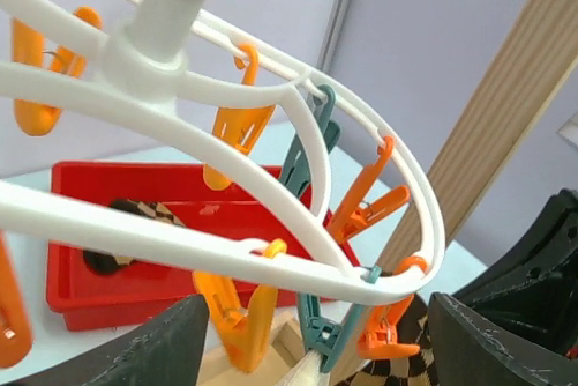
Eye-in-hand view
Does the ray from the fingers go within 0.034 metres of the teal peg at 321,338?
nope
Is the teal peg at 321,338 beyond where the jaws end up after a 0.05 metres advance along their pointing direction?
nope
